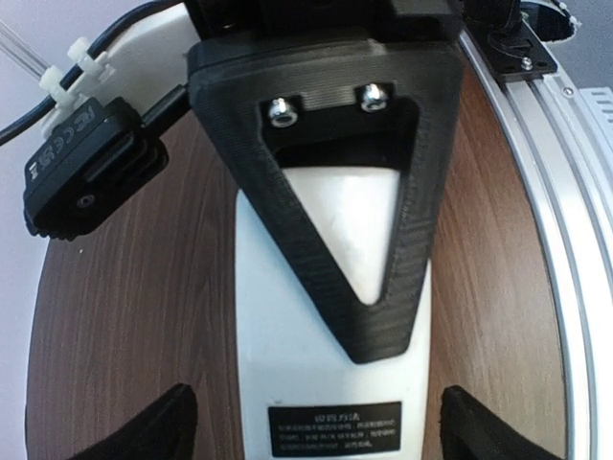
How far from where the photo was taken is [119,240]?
1.171 ft

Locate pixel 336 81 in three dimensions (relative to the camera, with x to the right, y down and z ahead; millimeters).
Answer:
(5, -34, 64)

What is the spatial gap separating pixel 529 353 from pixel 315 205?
0.180m

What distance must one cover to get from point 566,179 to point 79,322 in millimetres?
543

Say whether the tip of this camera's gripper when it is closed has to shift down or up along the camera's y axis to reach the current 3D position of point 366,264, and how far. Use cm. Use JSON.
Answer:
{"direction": "up", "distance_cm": 4.7}

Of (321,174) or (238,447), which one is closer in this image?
(321,174)

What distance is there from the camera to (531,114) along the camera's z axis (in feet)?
0.720

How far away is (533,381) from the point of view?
158mm

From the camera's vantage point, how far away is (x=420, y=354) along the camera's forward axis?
0.258ft

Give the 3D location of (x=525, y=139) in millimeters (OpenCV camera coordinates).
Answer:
(172, -82, 218)

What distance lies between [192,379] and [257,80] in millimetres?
257

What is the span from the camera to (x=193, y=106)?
0.063m

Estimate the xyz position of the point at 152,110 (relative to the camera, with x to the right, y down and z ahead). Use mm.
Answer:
(-51, -41, 88)

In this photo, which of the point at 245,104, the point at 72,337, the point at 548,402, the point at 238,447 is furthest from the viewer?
the point at 72,337

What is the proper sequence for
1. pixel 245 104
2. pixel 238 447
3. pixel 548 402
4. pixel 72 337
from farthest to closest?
pixel 72 337 → pixel 238 447 → pixel 548 402 → pixel 245 104

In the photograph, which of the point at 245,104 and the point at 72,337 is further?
the point at 72,337

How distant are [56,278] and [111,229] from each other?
163 millimetres

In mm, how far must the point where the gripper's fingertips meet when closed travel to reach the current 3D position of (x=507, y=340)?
146

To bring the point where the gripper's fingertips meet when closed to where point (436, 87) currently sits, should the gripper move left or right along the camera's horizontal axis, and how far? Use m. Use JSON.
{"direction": "right", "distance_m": 0.027}

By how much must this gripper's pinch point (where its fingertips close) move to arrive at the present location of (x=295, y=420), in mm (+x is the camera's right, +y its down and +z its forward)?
(-6, -4, -14)

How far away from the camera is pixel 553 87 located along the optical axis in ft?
0.710

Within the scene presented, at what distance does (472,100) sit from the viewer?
24.6cm

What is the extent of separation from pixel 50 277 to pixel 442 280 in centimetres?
57.2

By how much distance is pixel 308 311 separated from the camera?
0.081 meters

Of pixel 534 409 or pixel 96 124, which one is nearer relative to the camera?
pixel 96 124

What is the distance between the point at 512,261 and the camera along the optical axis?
19.0 cm

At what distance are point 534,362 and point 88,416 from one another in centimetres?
44.5
